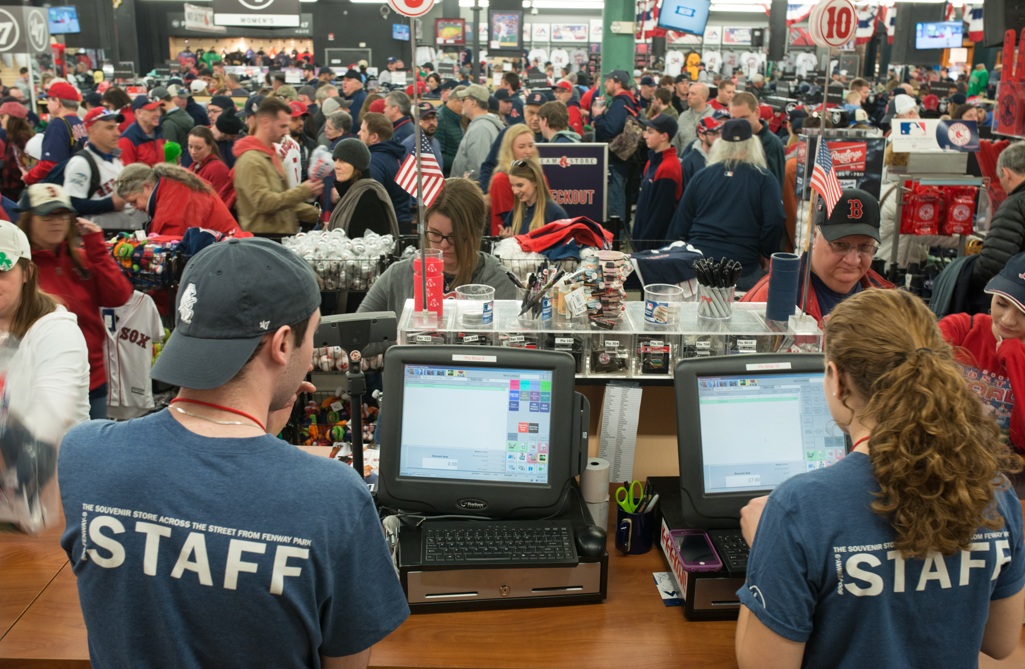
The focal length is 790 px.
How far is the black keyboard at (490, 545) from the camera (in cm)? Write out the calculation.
Edge pixels: (422, 543), (573, 542)
Real size across the line of sight ~ 37.7 cm
Size in pixels = sqrt((573 - 422)**2 + (543 - 542)**2) = 151 px
Distance = focal length * real size / size in pixels = 790 * 37.7 / 151 = 197.2 cm
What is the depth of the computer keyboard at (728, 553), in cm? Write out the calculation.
Edge pixels: (722, 529), (744, 572)
Real size across the line of sight ~ 12.1 cm
Size in pixels = sqrt((744 - 722)**2 + (572 - 529)**2) = 48 px
Distance = focal length * real size / size in pixels = 790 * 12.1 / 48 = 199.1 cm
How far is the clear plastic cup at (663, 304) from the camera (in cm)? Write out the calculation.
Edge pixels: (663, 283), (663, 325)
Real size across the line of sight ~ 11.9 cm
Size in pixels = 325 - 283 = 42 px
Distance = focal length * real size / size in pixels = 790 * 11.9 / 42 = 223.8 cm
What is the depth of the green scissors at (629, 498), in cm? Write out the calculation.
Edge pixels: (632, 480), (632, 513)
Real size across the line of sight ~ 8.9 cm
Size in pixels = 513 - 480 = 33 px
Distance = focal length * real size / size in pixels = 790 * 8.9 / 33 = 213.1 cm
